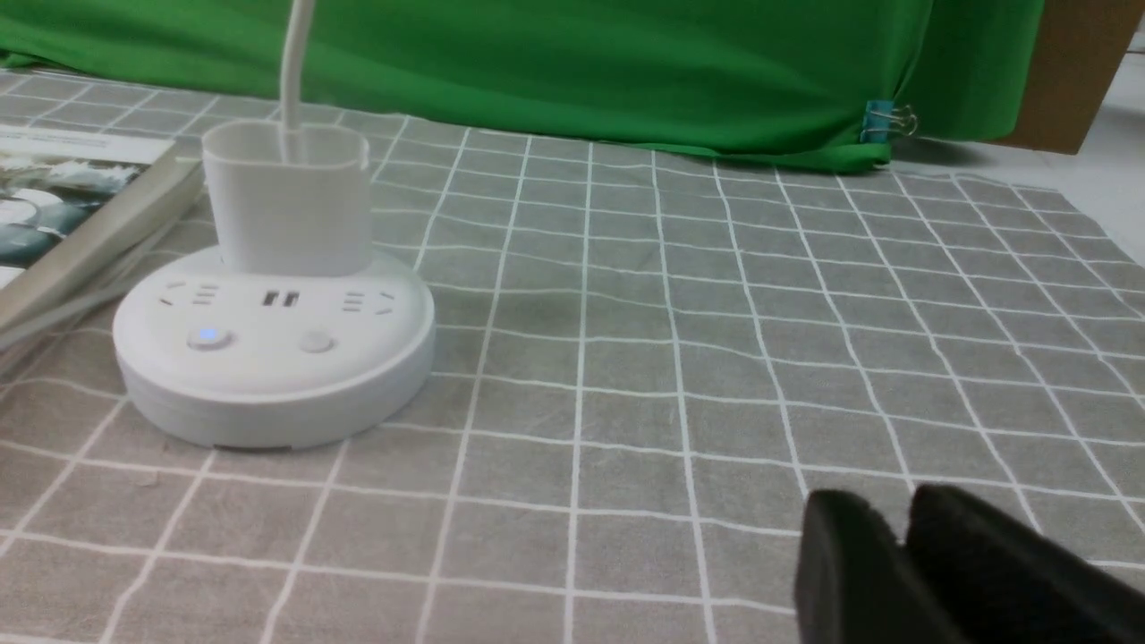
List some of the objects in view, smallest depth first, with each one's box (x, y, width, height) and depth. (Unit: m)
- white round power strip: [113, 247, 322, 202], 0.330 m
- white power adapter: [113, 0, 322, 449], 0.348 m
- green cloth: [0, 0, 1029, 172], 0.631 m
- blue binder clip: [860, 100, 59, 43], 0.640 m
- brown cardboard box: [993, 0, 152, 154], 0.689 m

